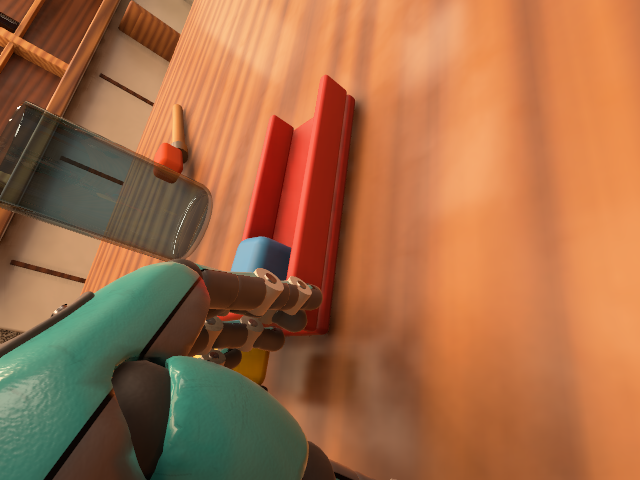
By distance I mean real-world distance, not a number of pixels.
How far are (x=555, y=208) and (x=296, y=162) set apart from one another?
15.3 cm

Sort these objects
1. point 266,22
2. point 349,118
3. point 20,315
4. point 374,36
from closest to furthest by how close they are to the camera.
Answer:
point 349,118, point 374,36, point 266,22, point 20,315

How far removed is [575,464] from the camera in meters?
0.091

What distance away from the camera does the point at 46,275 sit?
187.5 centimetres

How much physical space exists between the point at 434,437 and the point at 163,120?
73.6 centimetres

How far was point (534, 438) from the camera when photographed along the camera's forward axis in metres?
0.099

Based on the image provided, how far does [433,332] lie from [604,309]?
0.051 meters

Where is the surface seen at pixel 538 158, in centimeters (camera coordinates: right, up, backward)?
(7.3, 2.7, -12.6)

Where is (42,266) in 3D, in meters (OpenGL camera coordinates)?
(-1.380, -0.132, -1.872)

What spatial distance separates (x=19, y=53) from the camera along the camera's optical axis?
2480 millimetres

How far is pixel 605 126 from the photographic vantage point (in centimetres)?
11.4

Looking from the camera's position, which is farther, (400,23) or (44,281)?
(44,281)

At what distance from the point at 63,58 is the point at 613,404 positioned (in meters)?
3.473

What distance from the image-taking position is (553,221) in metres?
0.115

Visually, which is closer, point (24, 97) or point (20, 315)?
point (20, 315)

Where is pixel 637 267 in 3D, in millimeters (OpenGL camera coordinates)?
(81, -7, -96)

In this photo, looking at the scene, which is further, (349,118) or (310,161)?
(349,118)

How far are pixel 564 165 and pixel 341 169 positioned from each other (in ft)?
0.346

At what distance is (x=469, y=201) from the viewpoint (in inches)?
5.53

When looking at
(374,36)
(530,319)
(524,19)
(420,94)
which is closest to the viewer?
(530,319)

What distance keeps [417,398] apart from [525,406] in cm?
3.5

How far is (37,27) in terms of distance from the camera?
2609mm

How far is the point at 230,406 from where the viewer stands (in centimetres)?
5.5
